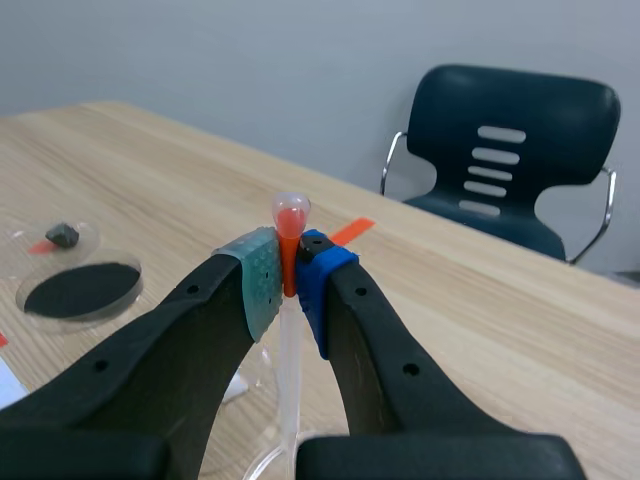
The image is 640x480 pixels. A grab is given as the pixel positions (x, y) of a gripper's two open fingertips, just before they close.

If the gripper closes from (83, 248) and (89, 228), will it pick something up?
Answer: No

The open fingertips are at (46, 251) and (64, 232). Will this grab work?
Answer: Yes

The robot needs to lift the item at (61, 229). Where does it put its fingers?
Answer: [[35, 242], [90, 239]]

